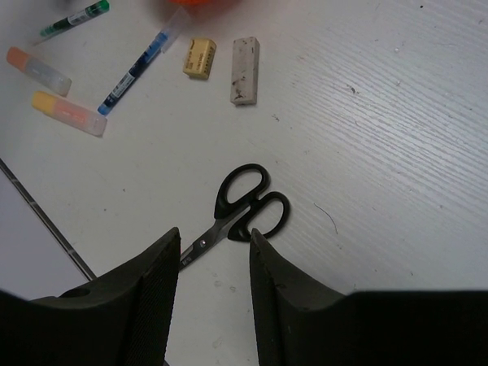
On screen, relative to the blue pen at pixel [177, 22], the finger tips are lower.
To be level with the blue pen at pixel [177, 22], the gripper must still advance 25 cm.
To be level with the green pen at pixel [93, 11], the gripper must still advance 31 cm.
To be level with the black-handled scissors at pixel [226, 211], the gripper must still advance 8 cm.
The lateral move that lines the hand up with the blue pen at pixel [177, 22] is 4 cm left.
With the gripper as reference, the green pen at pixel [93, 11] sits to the left.
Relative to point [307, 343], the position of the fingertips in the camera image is higher.
